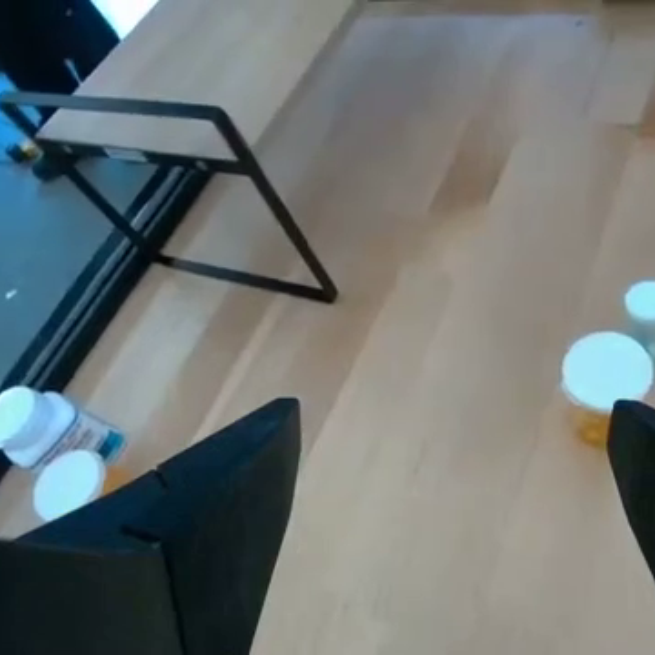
If you nudge a selection box from the smaller white-capped bottle at (652, 299) to the white bottle at (37, 426) on this image using arrow keys, do you press left or right?
Answer:
left
If I tell you to grab whichever is farther right in the image, which do you take, the white bottle at (37, 426) or the smaller white-capped bottle at (652, 299)?
Answer:
the smaller white-capped bottle
If the screen darkens row by row starting at the bottom, which of the white bottle at (37, 426) or the smaller white-capped bottle at (652, 299) goes dark first?
Answer:
the white bottle
